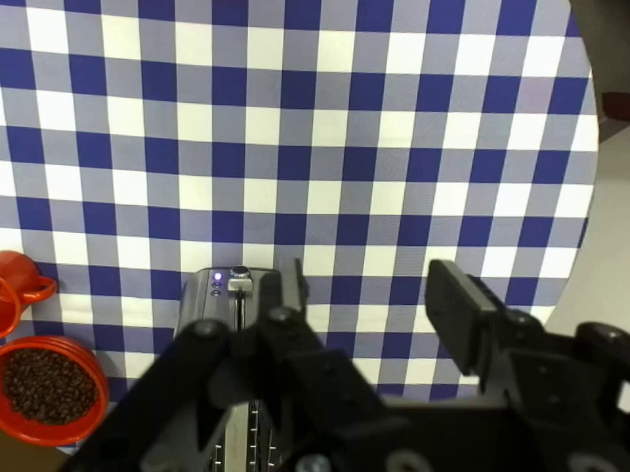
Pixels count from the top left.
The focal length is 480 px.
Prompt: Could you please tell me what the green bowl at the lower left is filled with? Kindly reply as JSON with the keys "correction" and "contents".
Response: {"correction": "The bowl is orange-red, not green.", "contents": "dark brown beans that look like coffee beans"}

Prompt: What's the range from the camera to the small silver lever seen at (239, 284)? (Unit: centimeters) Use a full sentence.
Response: The camera sees the small silver lever seen at (239, 284) at a depth of 56.4 cm.

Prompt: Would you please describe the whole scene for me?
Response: The camera looks down on a table with a checked cloth, with black gripper parts in the foreground. At the lower left are an orange-red cup and a similarly coloured bowl of dark brown beans. A silver appliance that looks like a toaster sits near the bottom, partly hidden by the gripper.

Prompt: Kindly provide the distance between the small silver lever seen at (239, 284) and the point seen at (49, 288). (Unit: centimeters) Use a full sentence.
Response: A string stretched from the small silver lever seen at (239, 284) to the point seen at (49, 288) would measure 24.3 cm.

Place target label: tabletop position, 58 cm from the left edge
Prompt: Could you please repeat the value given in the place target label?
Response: 58 cm

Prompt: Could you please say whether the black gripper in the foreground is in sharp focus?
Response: No, it looks blurry.

